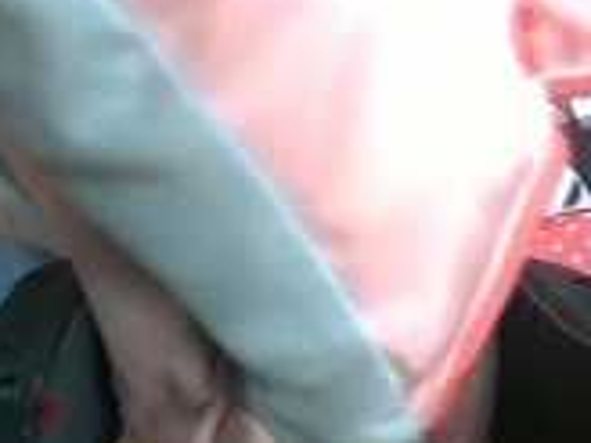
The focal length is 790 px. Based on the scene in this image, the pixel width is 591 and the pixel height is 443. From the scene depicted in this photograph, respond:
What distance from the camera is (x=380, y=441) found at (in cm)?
8.3

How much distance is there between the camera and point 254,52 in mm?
76

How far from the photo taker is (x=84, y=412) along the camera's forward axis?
0.087 meters

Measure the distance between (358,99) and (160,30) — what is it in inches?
0.84

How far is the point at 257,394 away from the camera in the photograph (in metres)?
0.084

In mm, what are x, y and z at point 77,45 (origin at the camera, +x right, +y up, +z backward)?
(-20, 16, -70)

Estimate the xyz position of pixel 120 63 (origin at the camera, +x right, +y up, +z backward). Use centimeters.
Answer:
(-1.6, 1.4, -7.1)

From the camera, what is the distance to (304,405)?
8.2 cm

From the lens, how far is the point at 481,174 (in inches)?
3.51

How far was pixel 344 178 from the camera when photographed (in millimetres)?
80

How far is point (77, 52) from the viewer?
0.230 ft

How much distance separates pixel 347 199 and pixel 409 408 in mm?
23

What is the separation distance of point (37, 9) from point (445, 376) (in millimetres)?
56

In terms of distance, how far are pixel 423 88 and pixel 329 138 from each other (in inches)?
0.53

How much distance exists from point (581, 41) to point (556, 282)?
3.5 cm

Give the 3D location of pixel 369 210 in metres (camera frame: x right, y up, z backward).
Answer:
(0.007, 0.001, -0.081)

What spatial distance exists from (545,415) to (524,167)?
1.09 inches

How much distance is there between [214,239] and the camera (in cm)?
7.6
